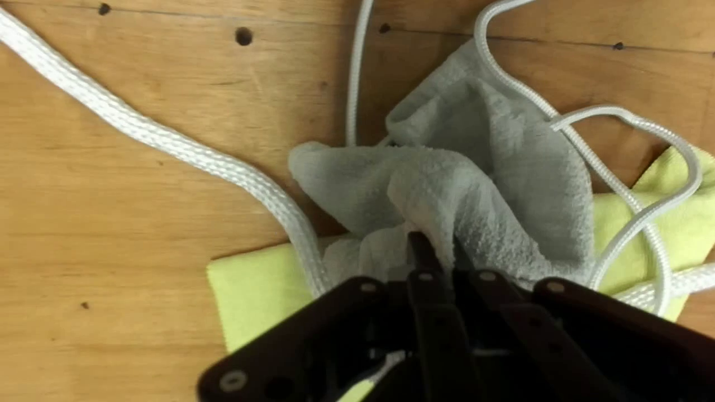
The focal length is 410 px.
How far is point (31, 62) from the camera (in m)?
0.210
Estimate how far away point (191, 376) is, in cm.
25.5
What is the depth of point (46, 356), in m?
0.241
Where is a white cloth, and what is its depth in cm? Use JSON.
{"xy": [445, 175], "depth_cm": 17.1}
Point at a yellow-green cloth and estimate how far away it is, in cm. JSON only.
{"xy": [257, 280], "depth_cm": 24.2}
